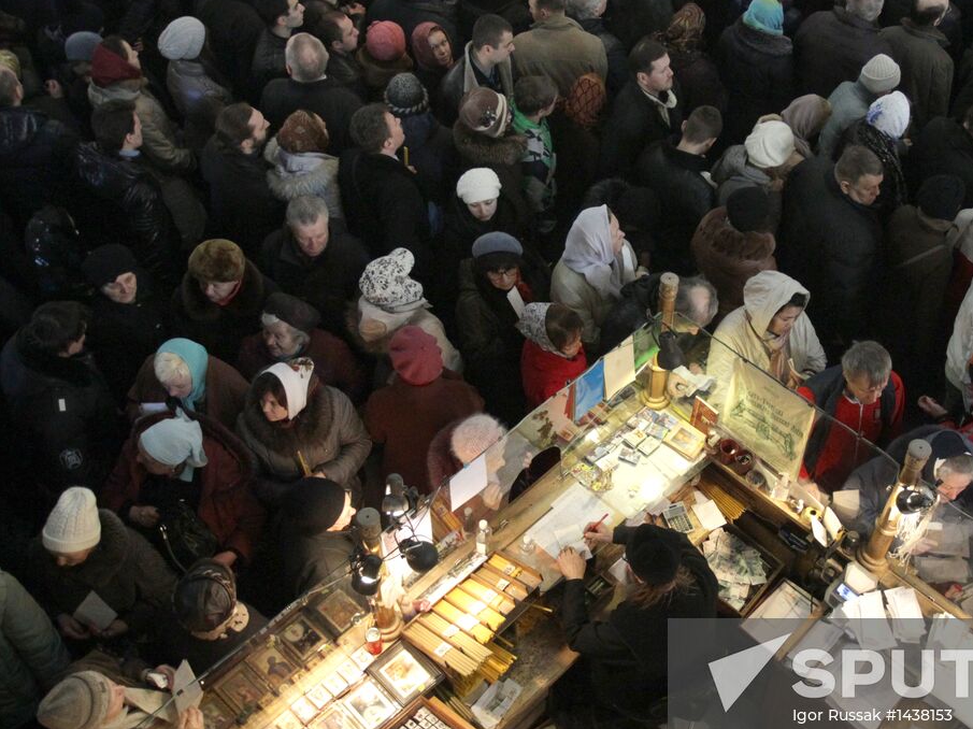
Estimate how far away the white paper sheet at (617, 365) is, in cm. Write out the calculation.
Edge pixels: (630, 338), (604, 399)
True size ≈ 34.0 cm
Size in pixels = √((630 - 604)² + (399 - 338)²) = 66 px
Focal length ≈ 990 px
Depth = focal length × true size / size in pixels = 990 × 34.0 / 66 = 510.0 cm
